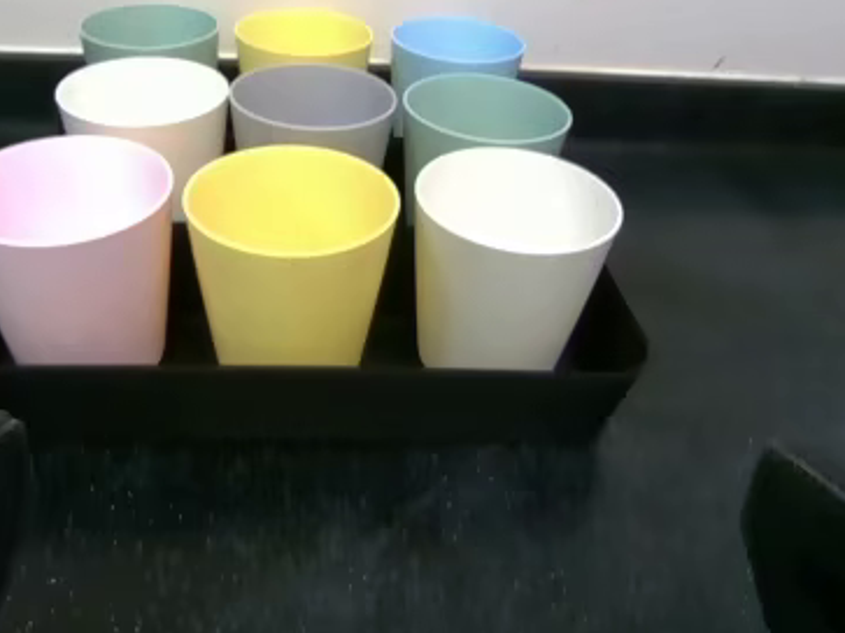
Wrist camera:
The lateral shift required before the jaws line up with the yellow cup near (292, 264) is 1.1 inches left.
The arm's lateral step to align the jaws with the shallow black tray near (285, 399) is 1.3 inches left.
Relative to my fingers, the cream cup near (517, 268) is on my right.
With respect to the fingers, the pink cup near (64, 264) is located on the left.
